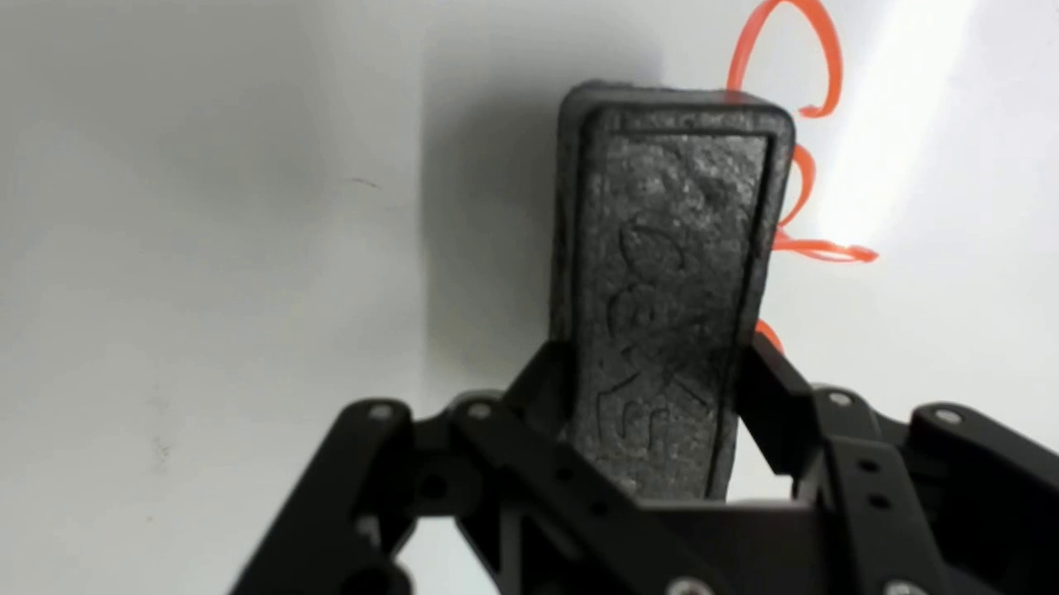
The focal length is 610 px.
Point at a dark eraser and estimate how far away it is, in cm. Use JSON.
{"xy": [674, 155], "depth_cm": 13.4}
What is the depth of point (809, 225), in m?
0.202
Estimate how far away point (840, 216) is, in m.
0.201
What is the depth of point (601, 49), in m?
0.180
